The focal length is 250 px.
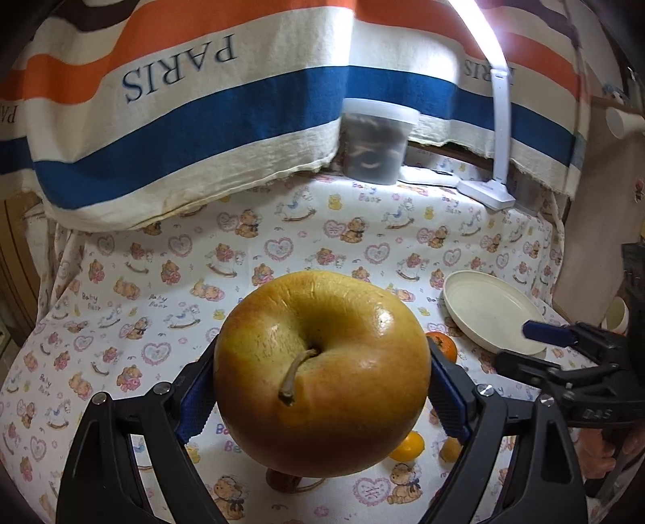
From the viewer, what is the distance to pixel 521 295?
327 millimetres

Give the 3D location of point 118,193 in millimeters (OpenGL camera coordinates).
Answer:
(-213, 80, -187)

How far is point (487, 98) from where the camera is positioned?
287mm

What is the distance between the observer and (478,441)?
0.138ft

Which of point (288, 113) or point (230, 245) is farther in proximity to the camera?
point (230, 245)

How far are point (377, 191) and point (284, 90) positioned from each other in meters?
0.163

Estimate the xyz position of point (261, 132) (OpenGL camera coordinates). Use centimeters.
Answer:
(-5.7, 13.2, -20.8)

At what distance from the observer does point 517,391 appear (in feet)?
0.632

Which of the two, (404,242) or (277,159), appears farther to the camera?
(404,242)

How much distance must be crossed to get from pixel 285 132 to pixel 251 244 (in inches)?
5.72

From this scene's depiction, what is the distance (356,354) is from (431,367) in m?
0.036

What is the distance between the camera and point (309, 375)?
62mm

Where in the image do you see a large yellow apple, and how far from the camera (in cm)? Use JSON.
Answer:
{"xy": [323, 375], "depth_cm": 6.1}

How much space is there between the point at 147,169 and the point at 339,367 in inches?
10.08

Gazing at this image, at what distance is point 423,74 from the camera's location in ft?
0.822

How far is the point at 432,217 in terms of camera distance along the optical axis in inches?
12.34

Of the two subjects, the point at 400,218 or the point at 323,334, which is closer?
the point at 323,334

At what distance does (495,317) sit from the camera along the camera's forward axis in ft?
0.990
